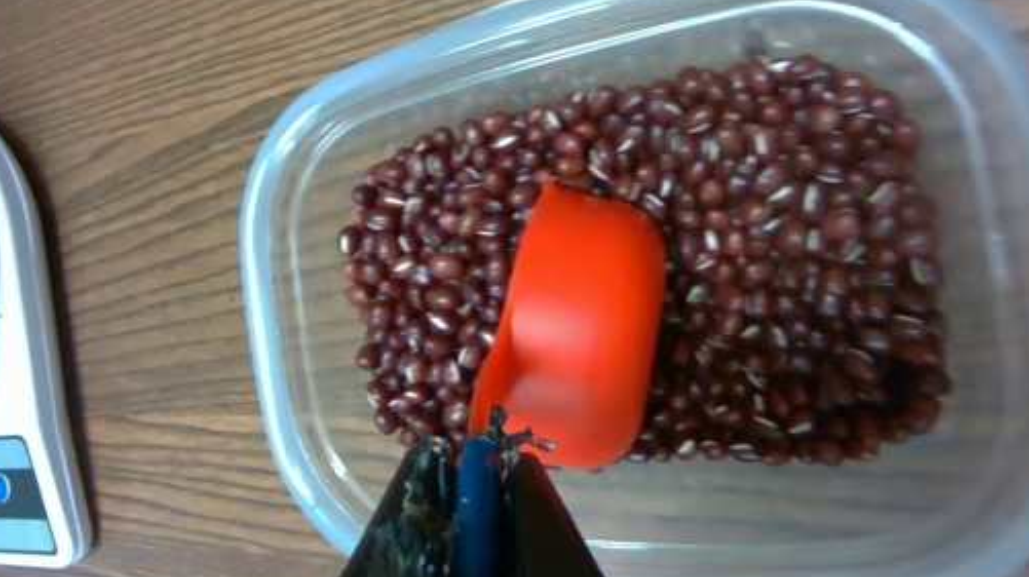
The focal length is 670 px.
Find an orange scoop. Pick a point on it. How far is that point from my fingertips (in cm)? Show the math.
Where the fingertips would meet: pixel (492, 486), depth: about 9.5 cm
Orange scoop: pixel (565, 374), depth: about 13.5 cm
Forward = object depth - fingertip depth = 13.5 - 9.5 = 4.0 cm
Right of the fingertips: about 1.5 cm
Down from the fingertips: about -0.8 cm
Distance = sqrt(forward^2 + right^2 + down^2) = sqrt(4.0^2 + 1.5^2 + (-0.8)^2) = 4.3 cm
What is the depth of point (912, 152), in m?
0.129
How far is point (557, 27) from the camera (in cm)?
12.8
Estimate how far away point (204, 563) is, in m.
0.272
